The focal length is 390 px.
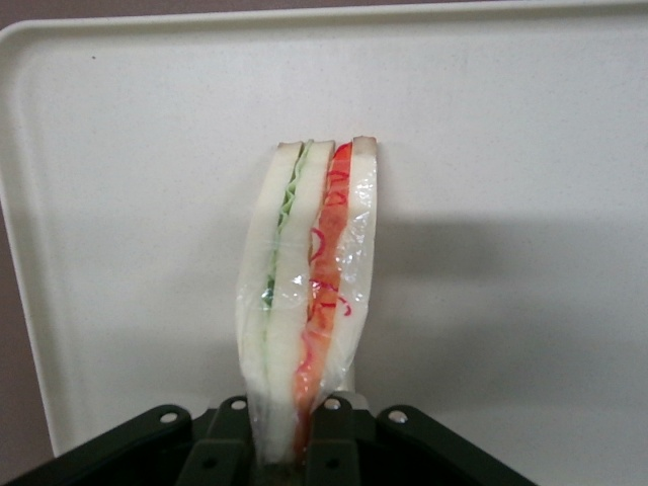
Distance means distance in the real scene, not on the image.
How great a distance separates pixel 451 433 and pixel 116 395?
0.691ft

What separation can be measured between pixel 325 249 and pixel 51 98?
170 millimetres

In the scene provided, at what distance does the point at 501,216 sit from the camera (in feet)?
0.636

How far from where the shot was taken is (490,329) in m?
0.208

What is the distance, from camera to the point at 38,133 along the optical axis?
7.94 inches

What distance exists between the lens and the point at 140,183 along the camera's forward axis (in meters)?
0.204

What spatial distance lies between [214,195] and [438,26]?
134 mm

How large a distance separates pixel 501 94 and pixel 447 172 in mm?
42

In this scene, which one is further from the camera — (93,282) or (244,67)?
(93,282)

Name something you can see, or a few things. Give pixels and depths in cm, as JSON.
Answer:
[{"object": "plastic-wrapped white-bread triangle sandwich", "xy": [309, 294], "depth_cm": 12.9}]

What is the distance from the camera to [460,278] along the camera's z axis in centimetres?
20.3

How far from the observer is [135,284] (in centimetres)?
21.7

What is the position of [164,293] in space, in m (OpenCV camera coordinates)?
(-0.090, 0.025, 0.217)

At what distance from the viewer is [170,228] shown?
20.8 centimetres

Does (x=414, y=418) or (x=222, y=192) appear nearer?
(x=414, y=418)

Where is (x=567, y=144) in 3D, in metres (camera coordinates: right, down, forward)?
(0.114, -0.049, 0.184)

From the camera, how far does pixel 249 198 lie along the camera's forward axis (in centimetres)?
20.1

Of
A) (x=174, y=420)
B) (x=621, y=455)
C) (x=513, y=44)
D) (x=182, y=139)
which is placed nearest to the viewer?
(x=174, y=420)
